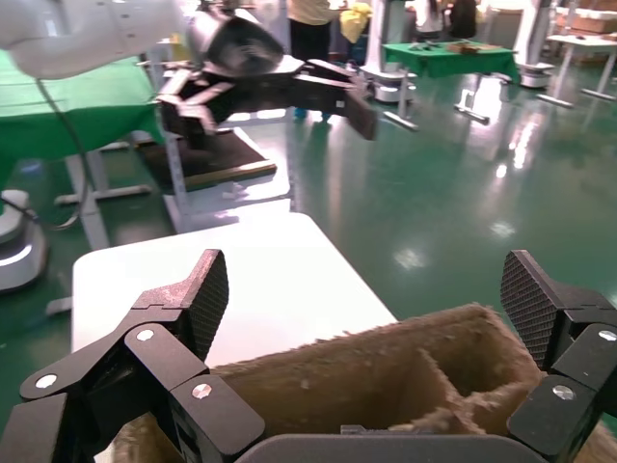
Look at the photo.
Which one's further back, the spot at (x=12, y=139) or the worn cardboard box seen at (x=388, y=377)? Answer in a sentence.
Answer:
The farther one is the spot at (x=12, y=139).
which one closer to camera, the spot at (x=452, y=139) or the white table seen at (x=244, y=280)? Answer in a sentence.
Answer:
It looks like the white table seen at (x=244, y=280) is nearer.
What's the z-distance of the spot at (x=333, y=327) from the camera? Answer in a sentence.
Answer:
It's roughly 85 cm from the lens.
